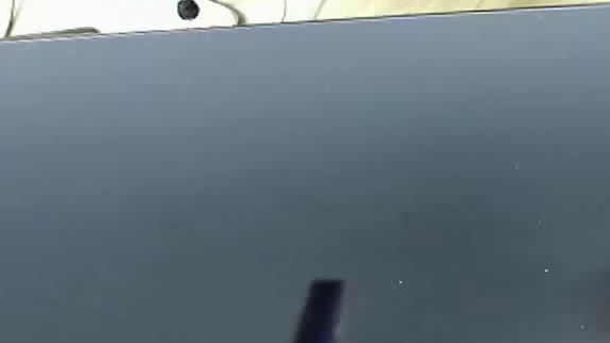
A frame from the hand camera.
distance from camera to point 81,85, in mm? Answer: 643 millimetres
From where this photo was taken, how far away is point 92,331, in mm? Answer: 695 millimetres
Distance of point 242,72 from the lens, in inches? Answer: 24.5 inches
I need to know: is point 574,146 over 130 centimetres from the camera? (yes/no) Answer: no
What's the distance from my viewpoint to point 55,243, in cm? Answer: 67.9 centimetres
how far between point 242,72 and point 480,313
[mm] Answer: 275 millimetres
